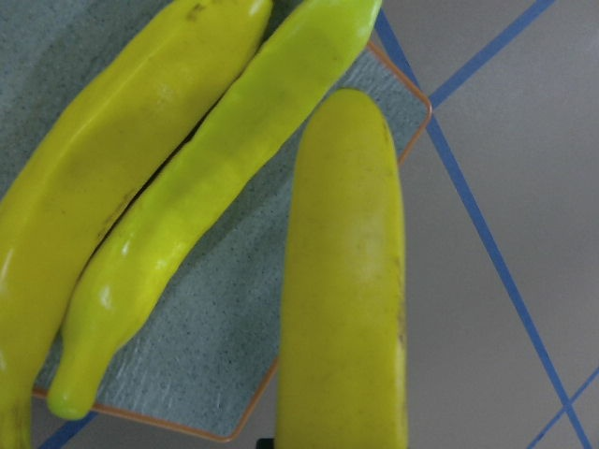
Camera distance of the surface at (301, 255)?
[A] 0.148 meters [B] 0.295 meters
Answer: [A] 0.148 meters
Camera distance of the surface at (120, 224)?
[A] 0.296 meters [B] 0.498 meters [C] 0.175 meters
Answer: [C] 0.175 meters
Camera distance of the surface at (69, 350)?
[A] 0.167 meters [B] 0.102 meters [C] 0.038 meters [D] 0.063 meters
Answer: [A] 0.167 meters
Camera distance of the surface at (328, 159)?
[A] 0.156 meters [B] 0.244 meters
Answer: [A] 0.156 meters
